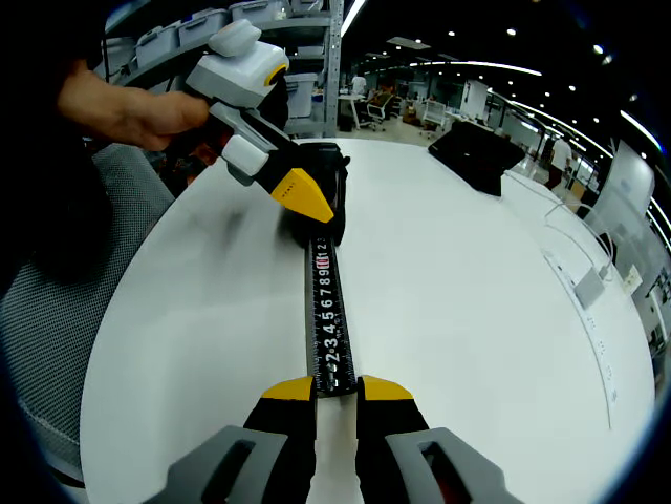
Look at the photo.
[request] I need the width of the tape measure. In cm, please.
[reply] 2.4 cm
